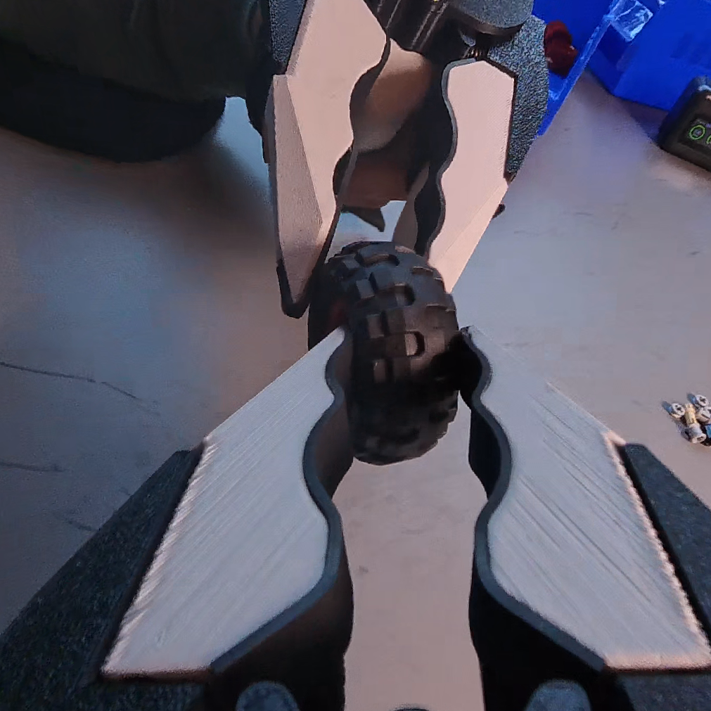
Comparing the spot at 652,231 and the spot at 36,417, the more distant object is the spot at 652,231.
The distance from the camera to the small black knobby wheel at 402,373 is 121 mm.
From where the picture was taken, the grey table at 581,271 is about 345 mm away.
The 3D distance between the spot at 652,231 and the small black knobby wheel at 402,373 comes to 369 mm.
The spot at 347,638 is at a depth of 79 mm.
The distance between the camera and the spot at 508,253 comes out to 338 mm.
